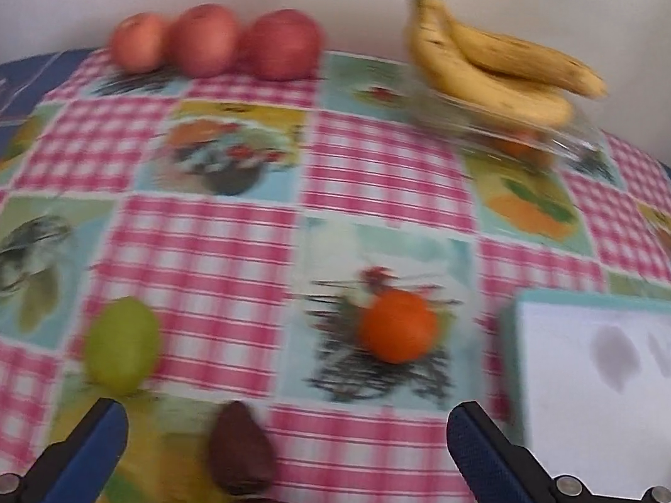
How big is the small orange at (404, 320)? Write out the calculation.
Actual size: about 3.9 cm
Edges: (376, 357), (423, 298)
Apparent size = sqrt((423 - 376)^2 + (357 - 298)^2) = 75 px
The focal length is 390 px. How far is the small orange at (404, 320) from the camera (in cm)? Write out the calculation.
Depth = focal length * actual size / apparent size = 390 * 3.9 / 75 = 20.3 cm
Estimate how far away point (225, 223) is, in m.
0.246
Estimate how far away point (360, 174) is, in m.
0.268
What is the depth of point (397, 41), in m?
0.355
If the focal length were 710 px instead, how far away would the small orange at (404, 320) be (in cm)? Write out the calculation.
Depth = focal length * actual size / apparent size = 710 * 3.9 / 75 = 36.9 cm
